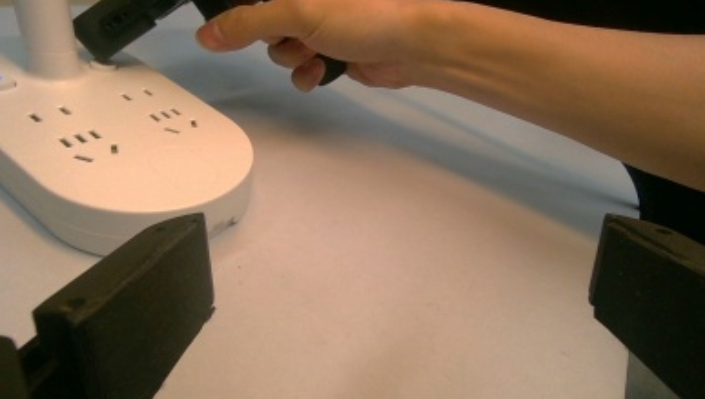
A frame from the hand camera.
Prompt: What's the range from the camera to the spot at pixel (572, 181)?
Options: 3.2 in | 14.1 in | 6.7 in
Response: 14.1 in

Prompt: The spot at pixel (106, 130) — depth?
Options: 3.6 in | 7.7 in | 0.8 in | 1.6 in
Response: 7.7 in

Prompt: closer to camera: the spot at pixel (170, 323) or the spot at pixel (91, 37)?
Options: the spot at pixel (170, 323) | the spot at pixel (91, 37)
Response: the spot at pixel (170, 323)

